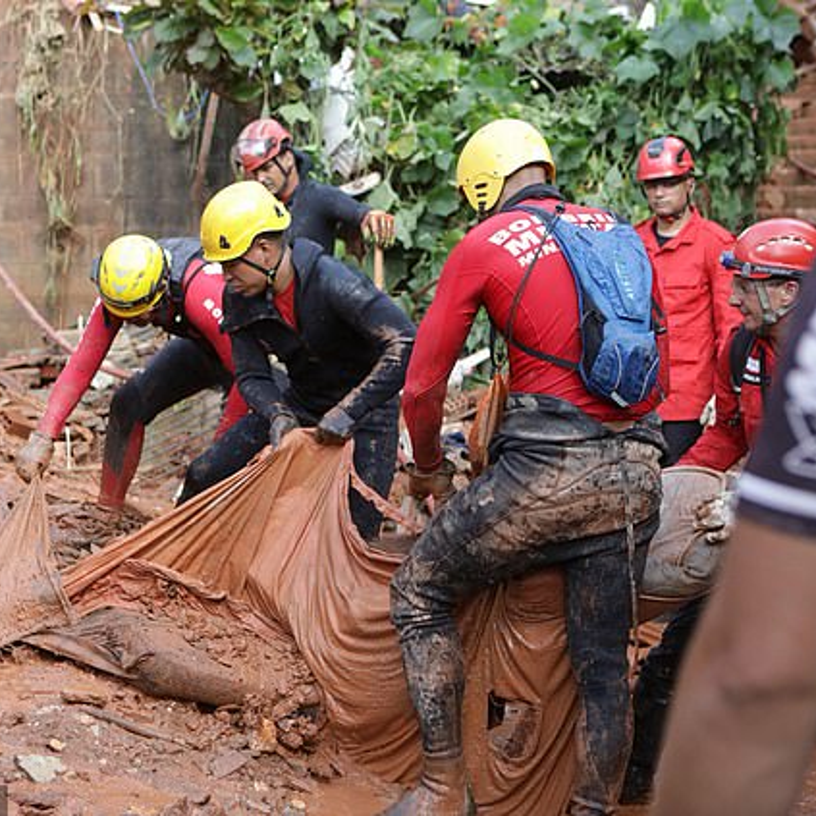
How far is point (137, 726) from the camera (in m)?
4.910
